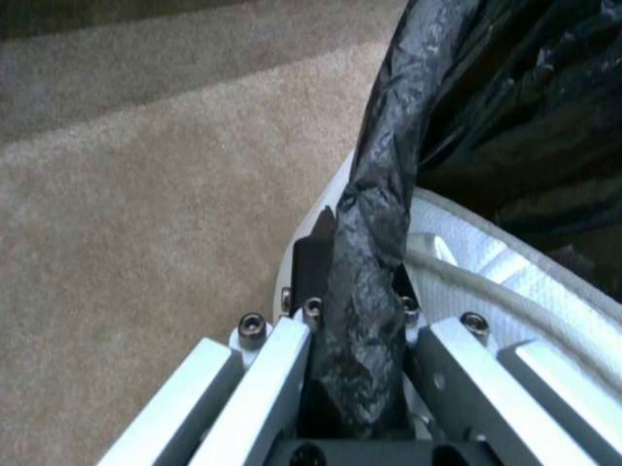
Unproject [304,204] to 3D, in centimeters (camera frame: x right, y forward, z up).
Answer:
(-0.7, 49.6, 3.1)

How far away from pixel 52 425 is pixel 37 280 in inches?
4.76

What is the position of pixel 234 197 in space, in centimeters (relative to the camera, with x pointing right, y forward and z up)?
(-11.0, 46.3, 3.7)

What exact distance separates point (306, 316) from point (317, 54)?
581 mm

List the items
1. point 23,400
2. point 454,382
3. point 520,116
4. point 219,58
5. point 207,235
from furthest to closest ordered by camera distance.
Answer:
point 219,58 > point 207,235 > point 23,400 > point 520,116 > point 454,382

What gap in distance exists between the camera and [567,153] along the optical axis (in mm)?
178

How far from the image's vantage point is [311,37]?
24.53 inches

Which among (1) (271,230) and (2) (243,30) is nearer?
(1) (271,230)

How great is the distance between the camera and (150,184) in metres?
0.430

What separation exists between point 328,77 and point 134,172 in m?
0.361

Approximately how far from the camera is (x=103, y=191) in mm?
407

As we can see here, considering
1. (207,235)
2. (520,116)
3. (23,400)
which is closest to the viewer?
(520,116)

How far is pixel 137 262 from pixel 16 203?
0.471ft

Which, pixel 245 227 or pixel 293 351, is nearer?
pixel 293 351

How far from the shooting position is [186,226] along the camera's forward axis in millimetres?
427

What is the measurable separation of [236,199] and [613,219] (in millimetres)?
400

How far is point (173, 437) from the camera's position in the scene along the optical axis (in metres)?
0.065

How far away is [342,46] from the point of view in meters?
0.642

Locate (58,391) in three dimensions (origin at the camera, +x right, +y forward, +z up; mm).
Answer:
(-262, 329, -126)

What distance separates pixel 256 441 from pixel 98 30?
0.579 m

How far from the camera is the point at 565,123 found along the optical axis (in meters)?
0.172

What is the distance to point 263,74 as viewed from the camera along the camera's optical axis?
55.5 cm

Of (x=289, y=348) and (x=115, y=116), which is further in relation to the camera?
(x=115, y=116)
